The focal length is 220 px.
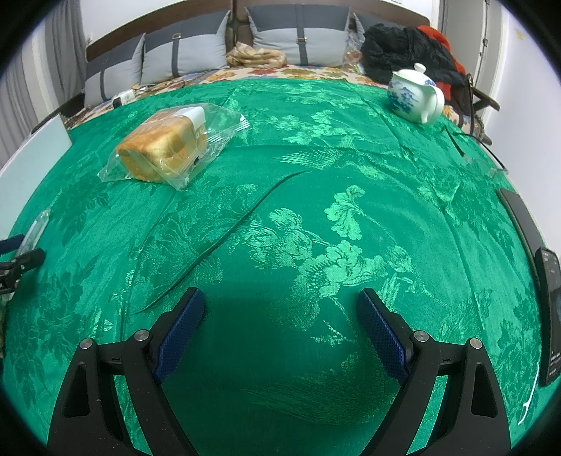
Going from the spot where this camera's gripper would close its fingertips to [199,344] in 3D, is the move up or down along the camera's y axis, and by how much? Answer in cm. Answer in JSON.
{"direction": "down", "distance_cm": 2.5}

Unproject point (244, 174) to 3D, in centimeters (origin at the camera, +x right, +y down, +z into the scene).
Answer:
(-2.8, -5.0, 18.3)

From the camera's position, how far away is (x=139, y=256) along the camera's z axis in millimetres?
133

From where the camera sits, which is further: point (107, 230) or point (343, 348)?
point (107, 230)

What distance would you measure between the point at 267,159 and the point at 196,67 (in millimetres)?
1153

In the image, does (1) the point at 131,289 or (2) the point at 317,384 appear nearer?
(2) the point at 317,384

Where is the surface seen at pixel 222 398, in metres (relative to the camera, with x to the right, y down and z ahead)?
(-0.028, 0.084, 0.083)

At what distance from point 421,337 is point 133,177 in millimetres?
263

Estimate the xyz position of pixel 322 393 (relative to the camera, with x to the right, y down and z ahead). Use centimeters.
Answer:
(2.2, 8.0, 8.5)

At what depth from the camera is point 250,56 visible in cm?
81.7

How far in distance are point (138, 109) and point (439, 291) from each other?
58.9cm

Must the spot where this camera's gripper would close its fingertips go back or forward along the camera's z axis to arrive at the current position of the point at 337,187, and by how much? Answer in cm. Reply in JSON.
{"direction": "forward", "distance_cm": 4.2}

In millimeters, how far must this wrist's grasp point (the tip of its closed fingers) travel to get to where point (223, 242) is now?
49

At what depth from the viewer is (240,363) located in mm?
96

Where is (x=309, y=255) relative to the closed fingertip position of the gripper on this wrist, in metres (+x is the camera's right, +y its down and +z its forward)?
(0.019, -0.022, 0.006)

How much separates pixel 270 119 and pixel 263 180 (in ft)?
0.431

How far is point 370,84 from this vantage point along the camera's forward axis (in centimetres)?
69.9

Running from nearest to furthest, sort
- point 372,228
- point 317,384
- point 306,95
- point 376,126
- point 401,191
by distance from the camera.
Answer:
point 317,384 < point 372,228 < point 401,191 < point 376,126 < point 306,95

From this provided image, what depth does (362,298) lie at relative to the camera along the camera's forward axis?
107 millimetres

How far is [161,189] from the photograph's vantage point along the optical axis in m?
0.176

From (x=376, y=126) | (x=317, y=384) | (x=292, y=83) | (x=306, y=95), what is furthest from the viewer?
(x=292, y=83)

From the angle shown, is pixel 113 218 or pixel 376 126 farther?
pixel 376 126

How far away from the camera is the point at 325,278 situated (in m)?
0.125

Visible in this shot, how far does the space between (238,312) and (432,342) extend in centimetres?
9.8

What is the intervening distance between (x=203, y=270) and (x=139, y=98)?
3.449 ft

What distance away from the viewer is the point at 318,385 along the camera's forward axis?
3.46 inches

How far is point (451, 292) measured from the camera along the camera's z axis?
110mm
